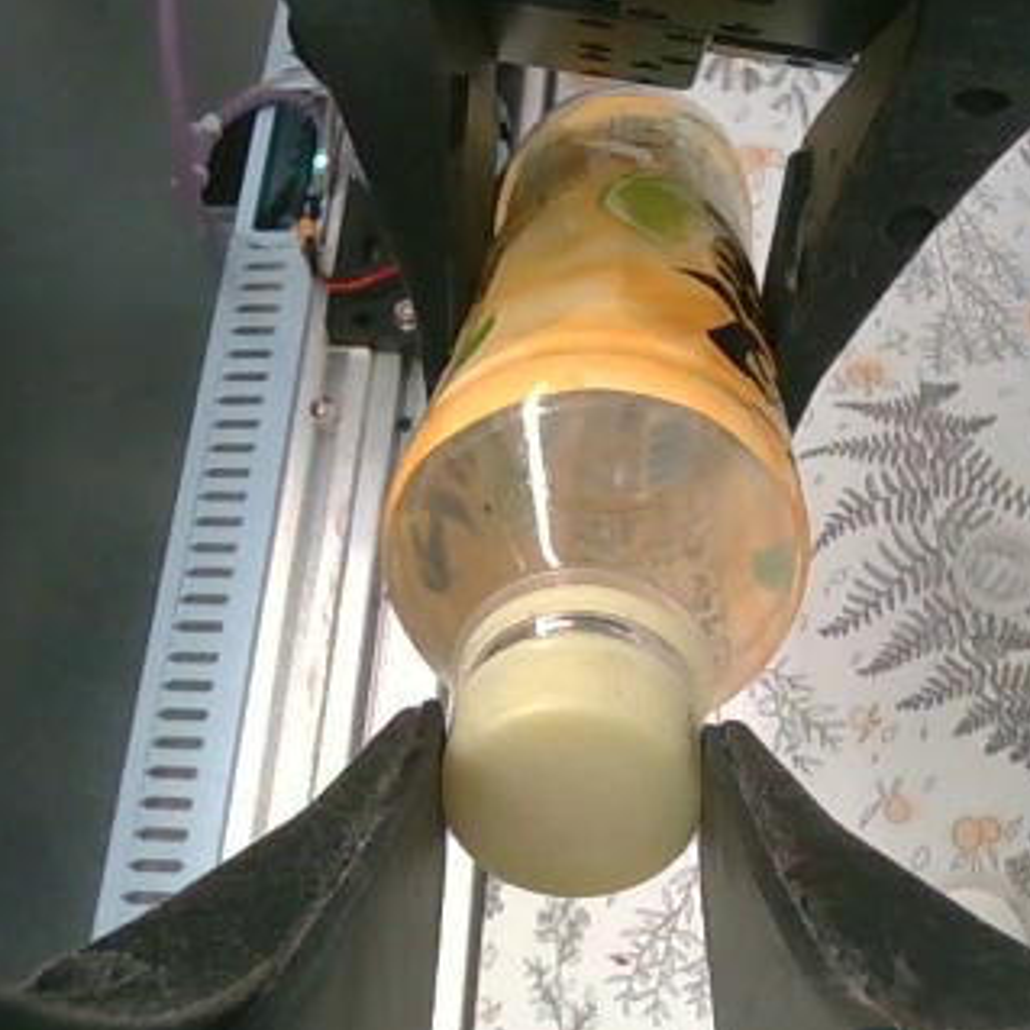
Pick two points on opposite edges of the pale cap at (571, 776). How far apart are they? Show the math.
Real size ≈ 3.1 cm
Edge pixels: (571, 621), (571, 896)
Size in pixels = 896 − 621 = 275 px
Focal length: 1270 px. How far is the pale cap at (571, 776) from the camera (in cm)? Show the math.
Depth = focal length × real size / size in pixels = 1270 × 3.1 / 275 = 14.3 cm
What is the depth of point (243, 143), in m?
0.568
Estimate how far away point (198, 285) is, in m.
0.538
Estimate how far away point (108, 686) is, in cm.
46.7
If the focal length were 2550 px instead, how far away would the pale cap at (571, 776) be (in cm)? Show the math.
Depth = focal length × real size / size in pixels = 2550 × 3.1 / 275 = 28.7 cm
